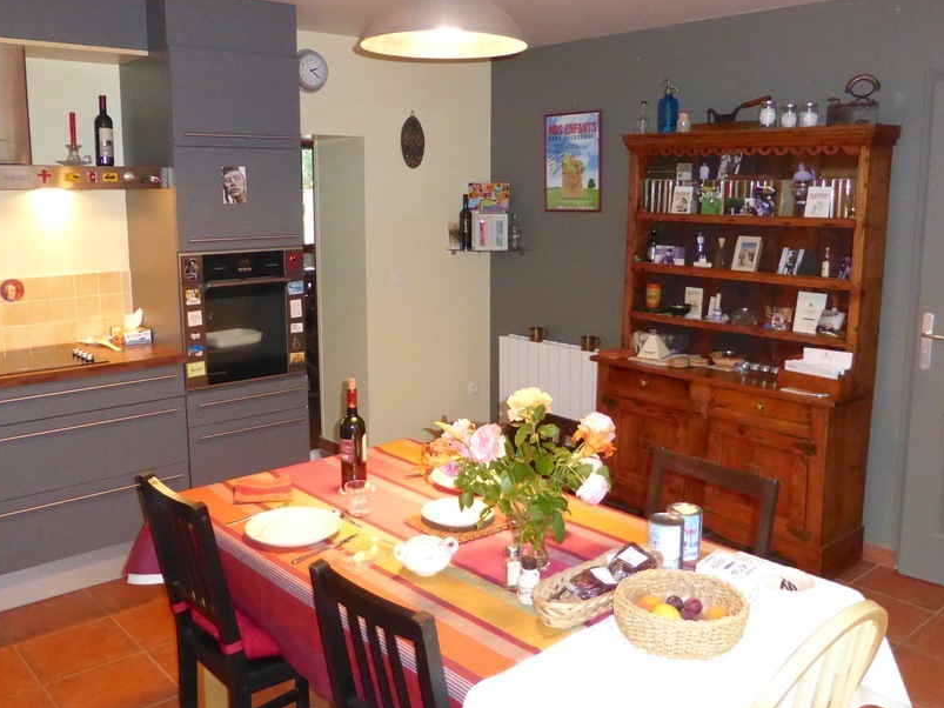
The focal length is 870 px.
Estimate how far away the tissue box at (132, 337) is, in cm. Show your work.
Endpoints: (111, 337), (152, 335)
Actual size ≈ 18.9 cm
Apparent size = sqrt((152 - 111)^2 + (337 - 335)^2) = 41 px
Distance = focal length * actual size / apparent size = 870 * 18.9 / 41 = 401.0 cm
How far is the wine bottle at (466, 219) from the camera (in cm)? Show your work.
Endpoints: (465, 193), (465, 251)
Actual size ≈ 35.1 cm
Apparent size = 251 - 193 = 58 px
Distance = focal length * actual size / apparent size = 870 * 35.1 / 58 = 526.5 cm
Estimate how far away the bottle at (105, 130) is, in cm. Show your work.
Endpoints: (102, 94), (104, 166)
Actual size ≈ 30.4 cm
Apparent size = sqrt((104 - 102)^2 + (166 - 94)^2) = 72 px
Distance = focal length * actual size / apparent size = 870 * 30.4 / 72 = 367.3 cm
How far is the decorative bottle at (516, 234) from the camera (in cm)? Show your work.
Endpoints: (515, 213), (515, 251)
Actual size ≈ 23.3 cm
Apparent size = 251 - 213 = 38 px
Distance = focal length * actual size / apparent size = 870 * 23.3 / 38 = 533.4 cm
